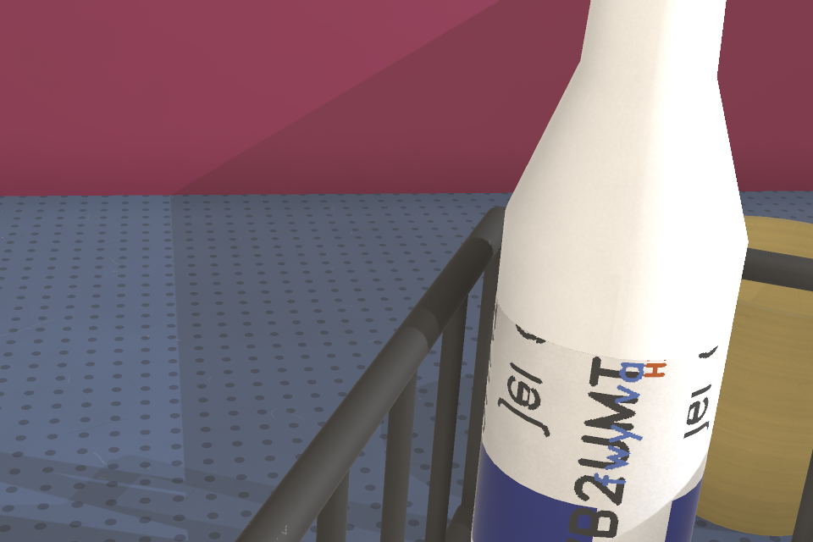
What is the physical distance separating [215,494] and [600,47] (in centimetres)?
22.4

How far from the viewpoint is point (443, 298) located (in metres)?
0.298

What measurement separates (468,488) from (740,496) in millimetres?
95

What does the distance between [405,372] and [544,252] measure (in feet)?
0.145

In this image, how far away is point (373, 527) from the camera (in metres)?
0.405

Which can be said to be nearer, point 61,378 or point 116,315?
point 61,378

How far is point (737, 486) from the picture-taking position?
1.337 feet

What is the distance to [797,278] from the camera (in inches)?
13.22

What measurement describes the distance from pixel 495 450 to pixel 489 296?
71 mm

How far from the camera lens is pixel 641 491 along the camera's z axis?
294mm

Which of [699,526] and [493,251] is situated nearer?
[493,251]

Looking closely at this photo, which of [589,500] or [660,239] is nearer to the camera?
[660,239]

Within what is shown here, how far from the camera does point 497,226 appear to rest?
34.7 cm

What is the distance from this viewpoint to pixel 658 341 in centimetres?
27.8

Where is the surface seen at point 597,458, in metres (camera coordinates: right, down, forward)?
(0.047, 0.046, 0.290)

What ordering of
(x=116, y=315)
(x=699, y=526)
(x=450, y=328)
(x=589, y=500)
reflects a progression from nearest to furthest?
(x=589, y=500) → (x=450, y=328) → (x=699, y=526) → (x=116, y=315)

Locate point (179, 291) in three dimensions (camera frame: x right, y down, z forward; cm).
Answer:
(-10.8, 1.0, 56.7)

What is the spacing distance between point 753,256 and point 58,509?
241 millimetres

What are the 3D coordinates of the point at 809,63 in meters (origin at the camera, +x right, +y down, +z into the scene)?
(0.248, -0.128, 0.732)

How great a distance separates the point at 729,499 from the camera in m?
0.412

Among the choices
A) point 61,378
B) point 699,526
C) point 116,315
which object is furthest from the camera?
point 116,315

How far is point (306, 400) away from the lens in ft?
1.576
